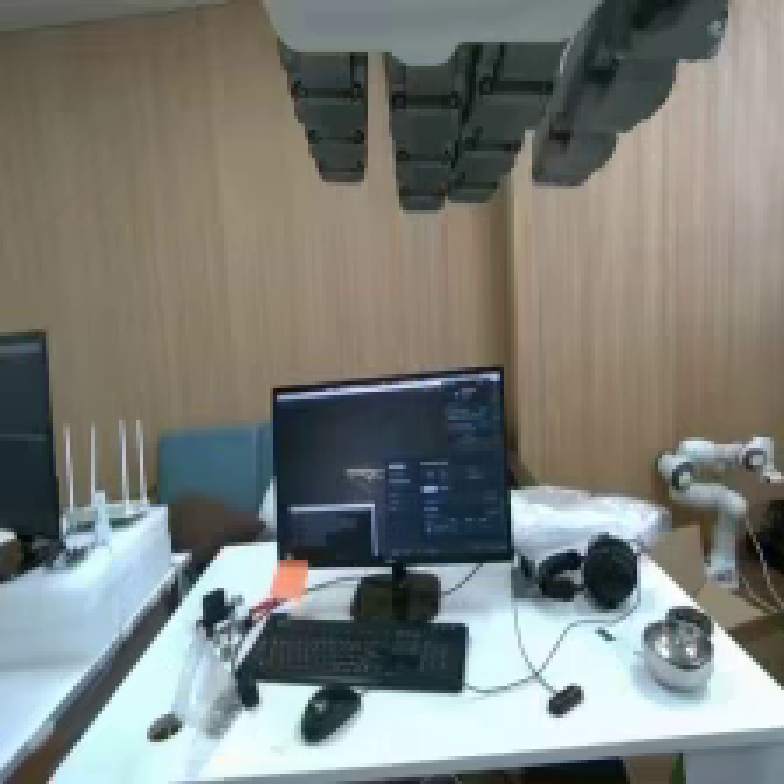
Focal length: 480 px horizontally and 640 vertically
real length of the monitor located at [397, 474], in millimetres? I'd say 523 mm.
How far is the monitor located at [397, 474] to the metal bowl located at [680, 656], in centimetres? Somewhere around 59.3 cm.
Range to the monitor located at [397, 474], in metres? Close to 1.091 m.
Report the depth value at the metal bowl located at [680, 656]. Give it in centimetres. I'd say 81.2 cm.
